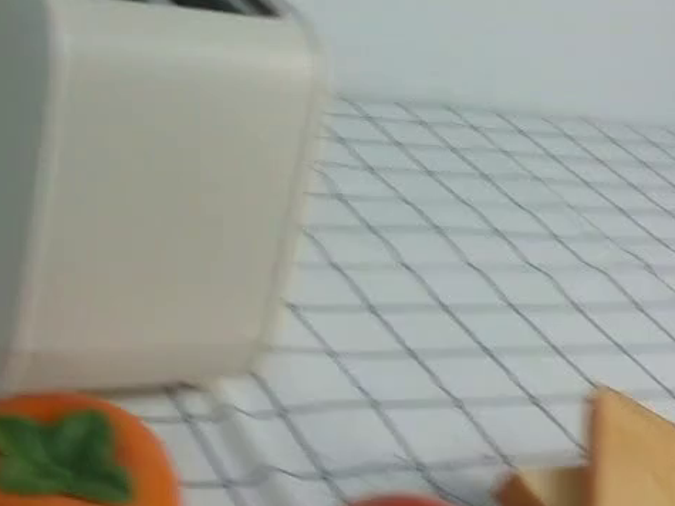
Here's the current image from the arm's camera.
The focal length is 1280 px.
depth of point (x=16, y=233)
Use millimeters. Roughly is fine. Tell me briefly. 443 mm or so.
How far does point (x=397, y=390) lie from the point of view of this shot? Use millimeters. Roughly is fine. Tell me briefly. Depth: 579 mm.
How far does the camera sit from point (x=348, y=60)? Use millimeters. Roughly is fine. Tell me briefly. About 953 mm.
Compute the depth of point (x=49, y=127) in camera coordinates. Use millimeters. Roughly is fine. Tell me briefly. 422 mm from the camera.
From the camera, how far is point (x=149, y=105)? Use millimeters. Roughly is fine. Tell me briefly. Roughly 441 mm from the viewpoint.
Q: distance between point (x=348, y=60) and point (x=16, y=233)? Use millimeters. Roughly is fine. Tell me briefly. The distance is about 541 mm.
